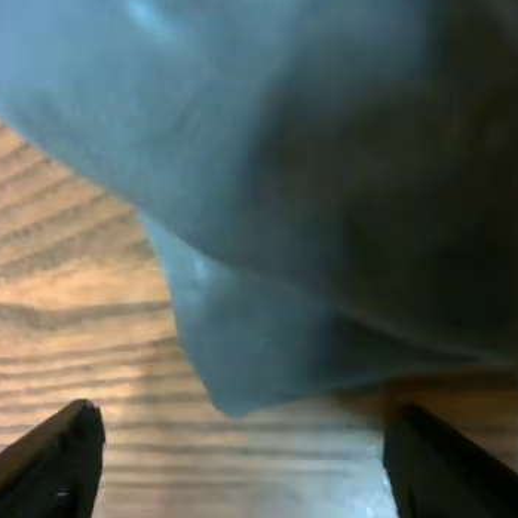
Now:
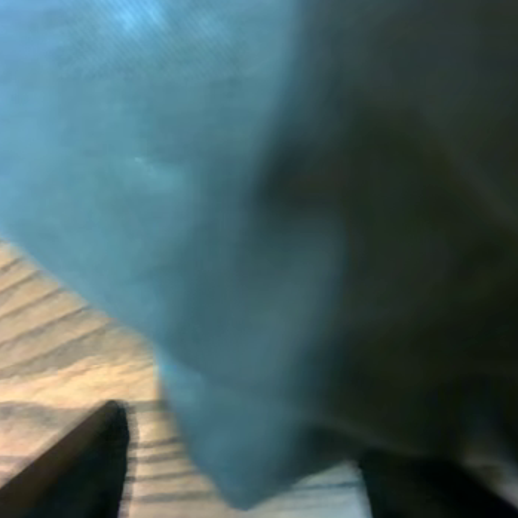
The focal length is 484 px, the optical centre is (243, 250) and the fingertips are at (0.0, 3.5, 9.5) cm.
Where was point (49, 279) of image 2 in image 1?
[38, 177]
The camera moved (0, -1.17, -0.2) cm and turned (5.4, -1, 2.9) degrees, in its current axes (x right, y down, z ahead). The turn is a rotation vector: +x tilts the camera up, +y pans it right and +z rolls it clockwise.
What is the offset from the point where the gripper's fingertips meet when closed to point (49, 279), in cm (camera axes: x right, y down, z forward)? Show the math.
In image 1: (38, 177)
Lens distortion: small
With the camera's turn undone = (38, 177) rotated by (-5.4, 1, -2.9) degrees = (47, 234)
Disparity in y = 234 - 279 = -45 px
Pixels from centre = 234 - 250 = -16 px
Depth = (focal length × move down - pixels from centre × move ahead) / disparity = (484 × (-1.17) - (-16) × (-0.2)) / (-45) = (-566.28 - 3.2) / (-45) = -569.48 / (-45) = 12.7 cm
Right of the camera = (x - centre x) × depth / focal length = (49 - 243) × 12.7 / 484 = -5.1 cm
Down from the camera = (y - centre y) × depth / focal length = (279 - 250) × 12.7 / 484 = 0.8 cm
From the fingertips = (right, down, depth) - fingertips = (-5.1, 0.8, 12.7) - (0.0, 3.5, 9.5) = (-5.1, -2.7, 3.2) cm
If I closed now, would that point be between the fingertips? no
